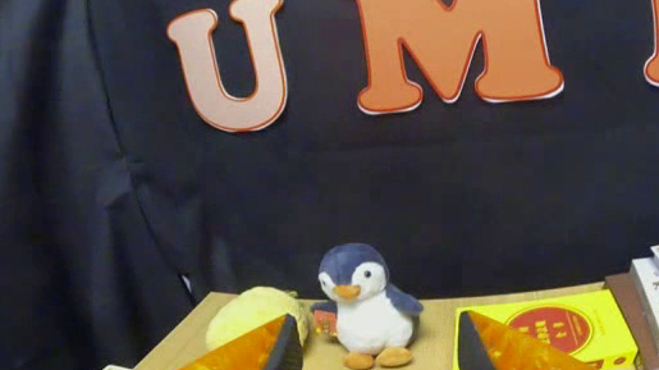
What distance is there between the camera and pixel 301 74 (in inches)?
30.37

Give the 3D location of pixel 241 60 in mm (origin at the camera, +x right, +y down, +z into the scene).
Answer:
(-187, -289, 821)

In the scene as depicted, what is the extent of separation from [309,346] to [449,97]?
0.530 meters

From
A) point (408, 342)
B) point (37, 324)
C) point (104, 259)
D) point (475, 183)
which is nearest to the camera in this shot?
point (408, 342)

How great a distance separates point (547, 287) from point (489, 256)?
140 millimetres

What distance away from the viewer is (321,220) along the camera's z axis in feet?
2.893

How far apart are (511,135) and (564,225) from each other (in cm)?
21.6

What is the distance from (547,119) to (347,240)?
0.481m

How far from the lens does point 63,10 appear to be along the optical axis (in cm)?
91.1

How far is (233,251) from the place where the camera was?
1.077 meters

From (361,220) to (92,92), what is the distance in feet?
2.632

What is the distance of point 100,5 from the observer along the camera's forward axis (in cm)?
96.7

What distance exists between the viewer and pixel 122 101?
40.63 inches

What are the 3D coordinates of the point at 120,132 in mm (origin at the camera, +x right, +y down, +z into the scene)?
(-578, -151, 1051)

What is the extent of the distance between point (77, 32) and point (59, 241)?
0.639 m

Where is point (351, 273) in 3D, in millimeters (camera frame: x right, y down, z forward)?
(28, 138, 561)

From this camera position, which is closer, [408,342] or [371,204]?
[408,342]

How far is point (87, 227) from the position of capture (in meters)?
0.980

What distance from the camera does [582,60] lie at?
54.6 centimetres

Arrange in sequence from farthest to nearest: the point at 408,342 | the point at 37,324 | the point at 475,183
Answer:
the point at 37,324 → the point at 475,183 → the point at 408,342

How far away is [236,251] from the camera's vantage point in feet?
3.515

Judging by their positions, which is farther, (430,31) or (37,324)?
(37,324)

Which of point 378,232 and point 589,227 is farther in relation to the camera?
point 378,232
